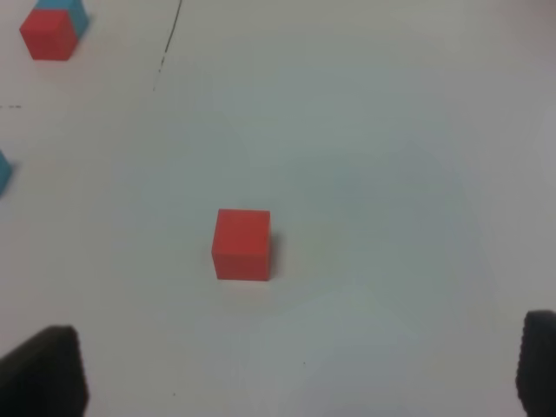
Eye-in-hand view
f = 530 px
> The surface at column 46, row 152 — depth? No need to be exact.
50 centimeters
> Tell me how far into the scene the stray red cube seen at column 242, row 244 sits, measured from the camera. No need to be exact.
38 centimeters
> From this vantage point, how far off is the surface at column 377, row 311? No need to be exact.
39 centimeters
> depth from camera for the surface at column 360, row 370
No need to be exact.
37 centimeters
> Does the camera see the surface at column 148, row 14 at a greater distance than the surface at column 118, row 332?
Yes
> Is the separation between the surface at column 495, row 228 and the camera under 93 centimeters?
Yes
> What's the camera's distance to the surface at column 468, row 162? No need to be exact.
49 centimeters
